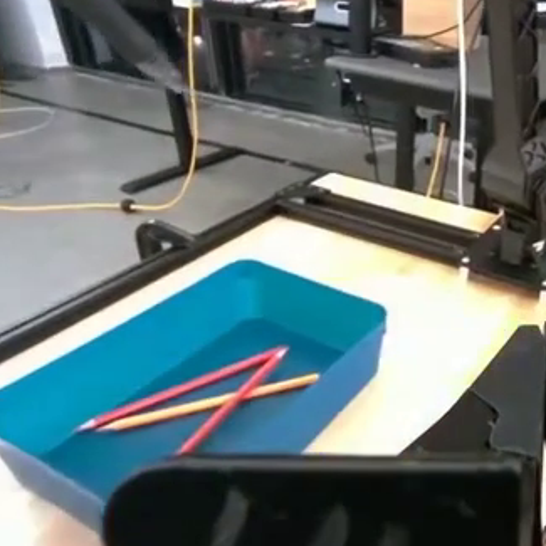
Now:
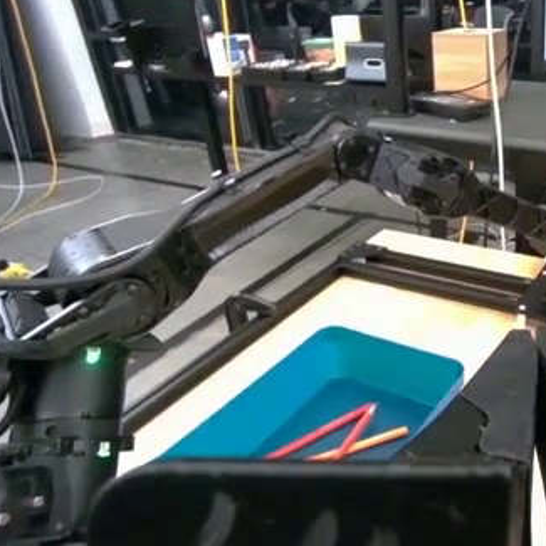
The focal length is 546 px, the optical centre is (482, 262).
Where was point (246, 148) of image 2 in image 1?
[211, 94]
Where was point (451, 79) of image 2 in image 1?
[419, 23]
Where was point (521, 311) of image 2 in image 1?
[464, 264]
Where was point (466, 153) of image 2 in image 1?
[427, 101]
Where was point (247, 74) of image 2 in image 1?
[209, 7]
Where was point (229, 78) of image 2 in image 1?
[189, 9]
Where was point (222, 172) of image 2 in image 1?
[179, 113]
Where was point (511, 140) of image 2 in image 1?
[475, 90]
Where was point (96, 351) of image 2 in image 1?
moved
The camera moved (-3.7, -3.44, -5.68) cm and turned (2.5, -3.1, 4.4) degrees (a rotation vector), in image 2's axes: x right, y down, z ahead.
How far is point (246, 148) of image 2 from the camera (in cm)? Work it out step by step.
Same point in image 1: (211, 94)
Lens distortion: small
With the camera's turn undone = (211, 94) rotated by (-2.5, 3.1, -4.4) degrees = (239, 143)
Parallax in x = 239 - 246 = -7 px, too small to triangulate
Estimated depth ≈ 384.9 cm
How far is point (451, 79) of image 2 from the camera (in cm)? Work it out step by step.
Same point in image 1: (419, 23)
Lens distortion: small
With the camera's turn undone = (419, 23) rotated by (-2.5, 3.1, -4.4) degrees = (433, 56)
Parallax in y = 56 - 79 = -23 px
Pixels from centre = 56 - 262 = -206 px
Depth = (focal length * move down - pixels from centre * move ahead) / parallax = (546 * (-3.44) - (-206) * (-5.68)) / (-23) = (-1878.24 - 1170.08) / (-23) = -3048.32 / (-23) = 132.5 cm
